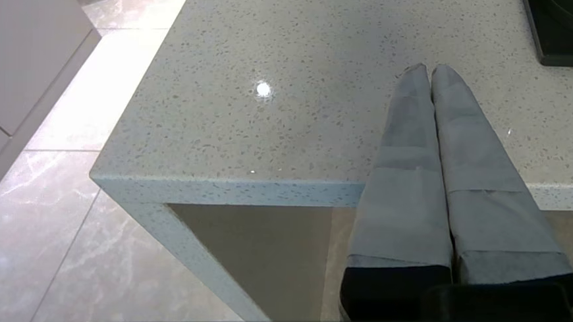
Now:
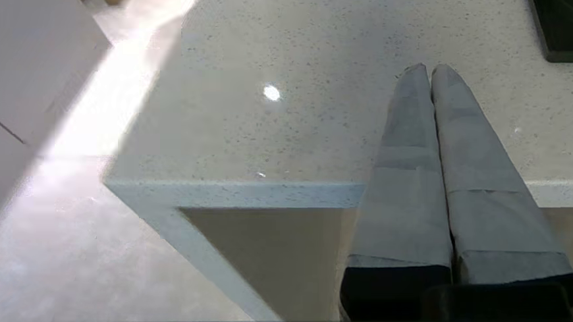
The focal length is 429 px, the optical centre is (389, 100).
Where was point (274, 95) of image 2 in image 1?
[268, 92]
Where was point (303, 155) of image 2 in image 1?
[295, 153]
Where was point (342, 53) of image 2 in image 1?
[336, 51]
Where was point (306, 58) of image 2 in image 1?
[300, 55]
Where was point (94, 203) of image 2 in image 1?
[80, 197]
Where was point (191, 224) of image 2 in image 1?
[180, 220]
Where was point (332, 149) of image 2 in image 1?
[325, 148]
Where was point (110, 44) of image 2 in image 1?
[99, 36]
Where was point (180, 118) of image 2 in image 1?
[171, 113]
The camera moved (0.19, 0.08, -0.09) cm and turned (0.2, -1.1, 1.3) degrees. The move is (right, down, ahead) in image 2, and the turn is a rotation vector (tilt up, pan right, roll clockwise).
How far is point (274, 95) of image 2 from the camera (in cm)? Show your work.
Match in image 1: (268, 92)
Lens distortion: small
Corrected for the turn = (268, 92) rotated by (-0.2, 1.1, -1.3) degrees = (277, 96)
Shift in x = 277 − 274 = 3 px, too small to triangulate
Depth by eye ≈ 37.5 cm
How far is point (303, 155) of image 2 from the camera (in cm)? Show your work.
Match in image 1: (295, 153)
Lens distortion: small
Corrected for the turn = (295, 153) rotated by (-0.2, 1.1, -1.3) degrees = (305, 156)
Shift in x = 305 − 303 = 2 px, too small to triangulate
Depth by eye ≈ 33.3 cm
